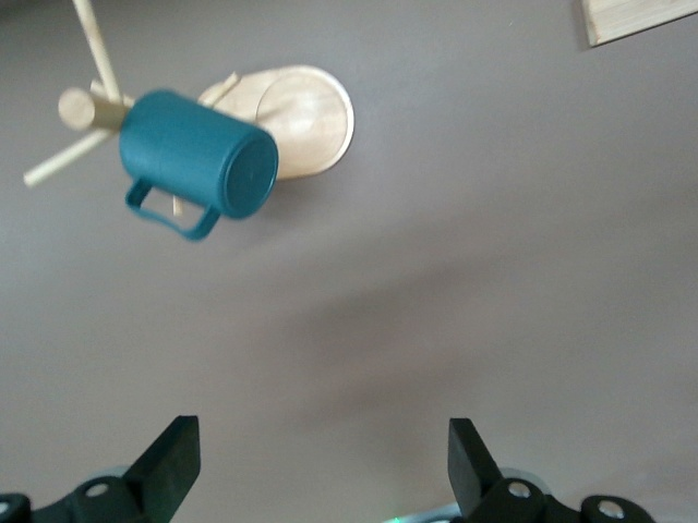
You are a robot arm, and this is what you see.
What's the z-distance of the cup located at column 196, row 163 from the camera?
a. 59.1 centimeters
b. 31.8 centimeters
b. 31.8 centimeters
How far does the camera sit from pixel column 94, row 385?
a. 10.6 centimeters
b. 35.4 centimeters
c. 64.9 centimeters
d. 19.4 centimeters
c. 64.9 centimeters
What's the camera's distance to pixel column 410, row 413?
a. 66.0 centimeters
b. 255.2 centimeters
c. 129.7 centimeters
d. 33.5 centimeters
a. 66.0 centimeters
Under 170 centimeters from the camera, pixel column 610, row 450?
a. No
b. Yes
b. Yes
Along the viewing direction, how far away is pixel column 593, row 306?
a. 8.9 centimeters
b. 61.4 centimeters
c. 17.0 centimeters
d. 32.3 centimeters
b. 61.4 centimeters
